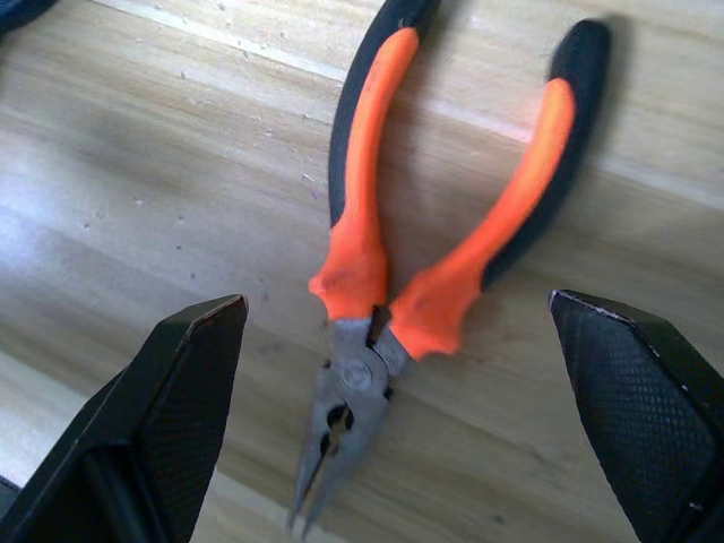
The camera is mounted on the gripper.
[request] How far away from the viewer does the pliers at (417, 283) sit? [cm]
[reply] I'd estimate 11.8cm.
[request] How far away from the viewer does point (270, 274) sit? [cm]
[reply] I'd estimate 14.4cm.
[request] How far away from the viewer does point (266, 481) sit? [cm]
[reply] I'd estimate 15.4cm.
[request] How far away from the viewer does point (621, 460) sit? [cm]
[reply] I'd estimate 7.5cm.
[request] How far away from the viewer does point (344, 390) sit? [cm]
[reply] I'd estimate 13.1cm.
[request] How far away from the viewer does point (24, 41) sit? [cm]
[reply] I'd estimate 15.8cm.
